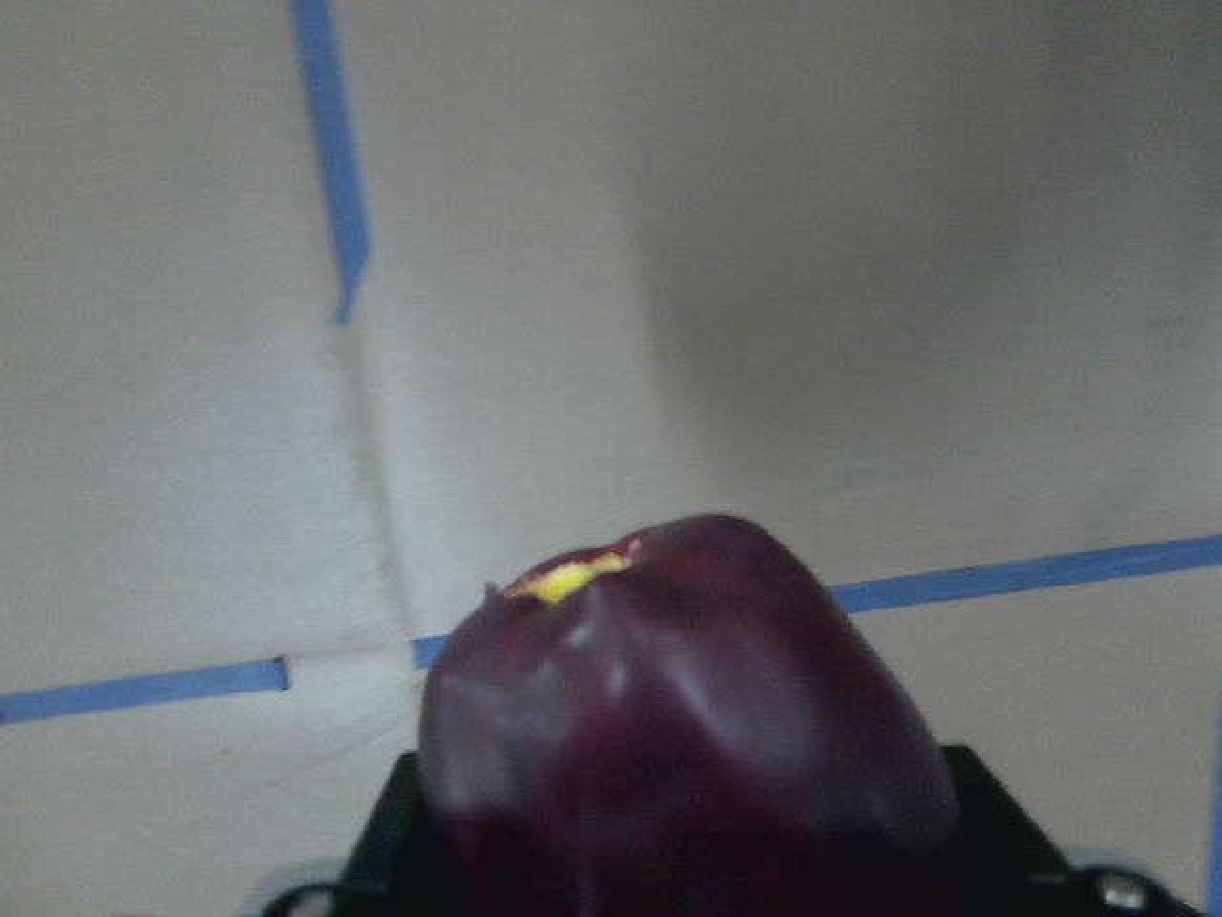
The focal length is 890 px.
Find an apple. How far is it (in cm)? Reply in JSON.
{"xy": [663, 730], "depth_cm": 14.1}
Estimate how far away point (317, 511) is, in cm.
27.5
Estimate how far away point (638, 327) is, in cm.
25.9
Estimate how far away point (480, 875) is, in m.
0.132
